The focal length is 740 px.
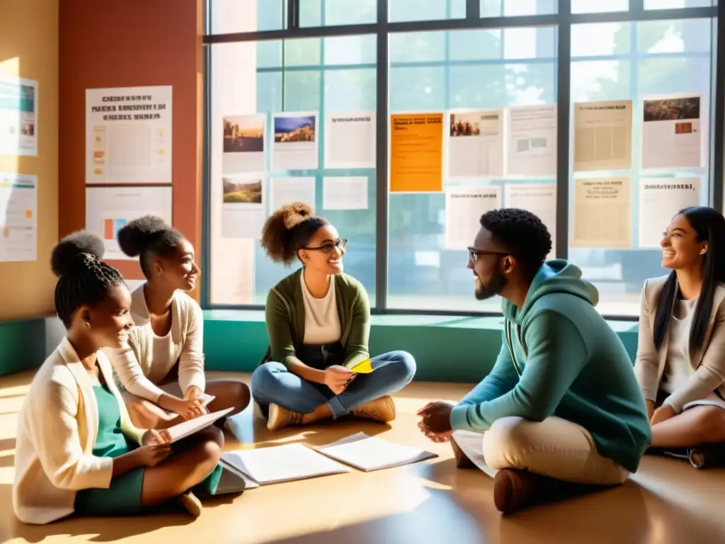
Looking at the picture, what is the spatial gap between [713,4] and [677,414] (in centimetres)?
291

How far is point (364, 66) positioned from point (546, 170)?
1.46 metres

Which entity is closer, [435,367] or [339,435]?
[339,435]

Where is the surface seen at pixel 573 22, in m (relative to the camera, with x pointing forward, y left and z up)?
(4.84, -1.38, 1.64)

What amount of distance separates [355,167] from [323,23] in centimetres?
103

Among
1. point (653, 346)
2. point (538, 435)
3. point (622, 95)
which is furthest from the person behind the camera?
point (622, 95)

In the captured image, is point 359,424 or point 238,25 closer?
point 359,424

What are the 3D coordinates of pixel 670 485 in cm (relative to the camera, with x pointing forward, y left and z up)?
(279, -116, -81)

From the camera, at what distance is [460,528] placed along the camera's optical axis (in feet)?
7.64

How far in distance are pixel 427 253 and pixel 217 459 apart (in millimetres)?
2966

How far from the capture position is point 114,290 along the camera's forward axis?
7.32 ft

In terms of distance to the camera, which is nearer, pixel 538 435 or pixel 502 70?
pixel 538 435

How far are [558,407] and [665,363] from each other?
97 centimetres

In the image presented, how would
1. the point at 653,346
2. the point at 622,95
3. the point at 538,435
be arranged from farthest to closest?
the point at 622,95 > the point at 653,346 > the point at 538,435

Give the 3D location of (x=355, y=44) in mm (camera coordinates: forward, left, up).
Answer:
(5191, 47, 1601)

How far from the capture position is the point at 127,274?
5406 millimetres

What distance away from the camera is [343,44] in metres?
5.21

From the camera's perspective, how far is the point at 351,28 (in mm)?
5129

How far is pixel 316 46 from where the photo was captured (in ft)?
17.2

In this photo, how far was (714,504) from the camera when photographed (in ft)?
8.39

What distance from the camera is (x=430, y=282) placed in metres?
5.19

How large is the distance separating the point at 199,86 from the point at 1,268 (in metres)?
1.85

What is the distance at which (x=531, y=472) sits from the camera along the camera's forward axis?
2518 mm
